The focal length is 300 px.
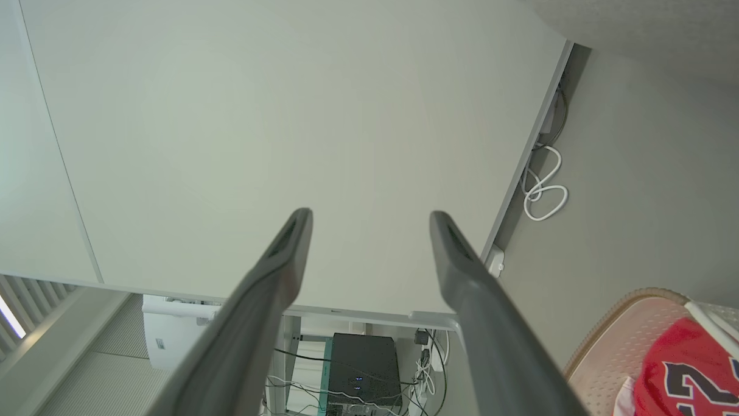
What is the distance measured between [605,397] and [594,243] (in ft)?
0.94

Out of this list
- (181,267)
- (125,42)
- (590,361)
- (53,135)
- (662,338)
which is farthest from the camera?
(181,267)

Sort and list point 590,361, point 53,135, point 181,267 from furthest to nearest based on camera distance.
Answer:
point 181,267
point 53,135
point 590,361

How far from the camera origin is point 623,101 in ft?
1.81

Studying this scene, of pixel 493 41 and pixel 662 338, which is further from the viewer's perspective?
pixel 493 41

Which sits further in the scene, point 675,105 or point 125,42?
point 125,42

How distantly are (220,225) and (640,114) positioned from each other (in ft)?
3.24

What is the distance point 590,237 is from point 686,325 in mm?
285

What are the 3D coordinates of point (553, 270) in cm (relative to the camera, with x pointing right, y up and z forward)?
(44.1, -14.9, 70.1)

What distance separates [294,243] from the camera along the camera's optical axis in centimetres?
8.9

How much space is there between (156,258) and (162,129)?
1.364 ft

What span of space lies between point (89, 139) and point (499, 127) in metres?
0.99

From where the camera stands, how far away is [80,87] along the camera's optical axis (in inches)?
24.88

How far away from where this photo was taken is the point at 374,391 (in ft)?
6.11

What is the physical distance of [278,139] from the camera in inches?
27.98

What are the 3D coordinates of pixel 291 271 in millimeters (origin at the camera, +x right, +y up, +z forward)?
(-22, -18, 83)

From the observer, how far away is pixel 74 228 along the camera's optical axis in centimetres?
82.9

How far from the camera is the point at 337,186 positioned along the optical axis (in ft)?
2.54

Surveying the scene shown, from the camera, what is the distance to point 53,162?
726 millimetres

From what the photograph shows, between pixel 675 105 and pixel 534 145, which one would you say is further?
pixel 534 145

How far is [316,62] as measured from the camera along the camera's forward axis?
62.7cm

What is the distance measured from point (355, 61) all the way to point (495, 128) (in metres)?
0.36

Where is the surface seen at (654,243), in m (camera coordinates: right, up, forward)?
(0.472, -0.060, 0.470)
